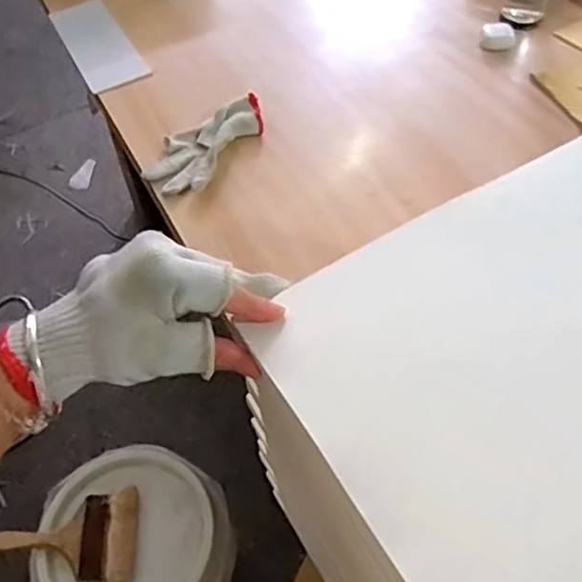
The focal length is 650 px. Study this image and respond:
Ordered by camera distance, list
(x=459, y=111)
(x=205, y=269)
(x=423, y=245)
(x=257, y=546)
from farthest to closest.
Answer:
(x=257, y=546) → (x=459, y=111) → (x=423, y=245) → (x=205, y=269)

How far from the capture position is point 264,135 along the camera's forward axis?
2.885 ft

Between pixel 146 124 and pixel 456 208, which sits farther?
pixel 146 124

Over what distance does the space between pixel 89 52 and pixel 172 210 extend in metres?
0.40

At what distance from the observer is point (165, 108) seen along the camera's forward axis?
94.5 cm

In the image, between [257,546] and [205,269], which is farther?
[257,546]

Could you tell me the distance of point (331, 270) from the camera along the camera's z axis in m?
0.36

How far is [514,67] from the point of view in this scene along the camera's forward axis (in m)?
0.97

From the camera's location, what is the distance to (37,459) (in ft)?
4.78

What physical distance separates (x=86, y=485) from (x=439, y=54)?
33.19 inches

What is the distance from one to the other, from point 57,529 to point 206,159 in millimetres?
562

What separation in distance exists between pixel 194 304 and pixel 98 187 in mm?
1892

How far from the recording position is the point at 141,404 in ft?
5.04

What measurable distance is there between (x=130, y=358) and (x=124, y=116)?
680 millimetres

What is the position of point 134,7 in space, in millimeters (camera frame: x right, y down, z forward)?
(-305, -553, 1222)

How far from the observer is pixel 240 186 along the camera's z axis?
0.82 metres

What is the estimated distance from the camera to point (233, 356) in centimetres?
34.5

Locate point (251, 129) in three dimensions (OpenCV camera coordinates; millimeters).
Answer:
(-54, -217, 860)

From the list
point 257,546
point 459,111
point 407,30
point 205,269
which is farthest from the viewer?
point 257,546

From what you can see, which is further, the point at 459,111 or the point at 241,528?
the point at 241,528

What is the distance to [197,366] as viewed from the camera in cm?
33.8

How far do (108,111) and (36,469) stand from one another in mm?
909

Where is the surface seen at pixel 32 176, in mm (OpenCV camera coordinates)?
(-845, -373, 2061)
